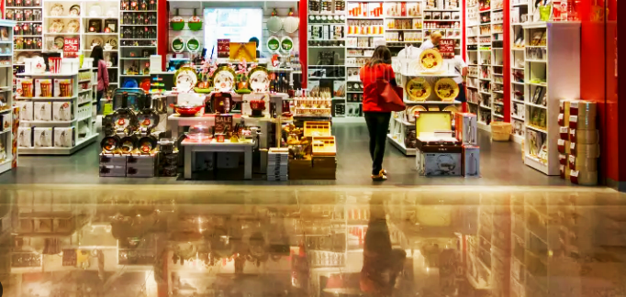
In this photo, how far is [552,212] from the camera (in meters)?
6.03

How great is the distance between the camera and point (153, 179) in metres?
7.68

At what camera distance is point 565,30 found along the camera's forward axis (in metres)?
7.85

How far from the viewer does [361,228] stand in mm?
5418

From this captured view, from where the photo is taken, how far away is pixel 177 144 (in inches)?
328

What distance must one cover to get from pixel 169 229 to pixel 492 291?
2.68 meters

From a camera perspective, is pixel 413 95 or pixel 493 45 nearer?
pixel 413 95

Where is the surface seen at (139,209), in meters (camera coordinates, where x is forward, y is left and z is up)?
(6.09, 1.62, -0.57)

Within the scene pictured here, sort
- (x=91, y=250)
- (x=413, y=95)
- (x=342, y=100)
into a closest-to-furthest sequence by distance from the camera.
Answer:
(x=91, y=250), (x=413, y=95), (x=342, y=100)

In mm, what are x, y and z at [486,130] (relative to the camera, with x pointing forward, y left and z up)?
(13172, -3497, 362)

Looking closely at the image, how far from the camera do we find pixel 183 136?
27.9 feet

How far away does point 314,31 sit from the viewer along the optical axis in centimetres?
1471

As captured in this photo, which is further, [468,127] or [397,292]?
[468,127]

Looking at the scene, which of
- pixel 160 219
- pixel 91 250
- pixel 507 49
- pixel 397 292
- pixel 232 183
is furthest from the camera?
pixel 507 49

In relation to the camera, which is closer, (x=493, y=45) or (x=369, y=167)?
(x=369, y=167)

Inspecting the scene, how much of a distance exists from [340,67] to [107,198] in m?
9.16

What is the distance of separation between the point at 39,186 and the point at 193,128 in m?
1.84

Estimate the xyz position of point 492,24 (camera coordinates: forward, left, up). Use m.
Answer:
(12.85, -3.54, 2.45)

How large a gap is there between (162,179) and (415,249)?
12.7 feet

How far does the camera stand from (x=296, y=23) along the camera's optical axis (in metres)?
13.9

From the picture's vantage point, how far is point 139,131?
26.5 ft

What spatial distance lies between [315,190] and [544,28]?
4131mm

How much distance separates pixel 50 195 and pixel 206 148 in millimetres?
1751
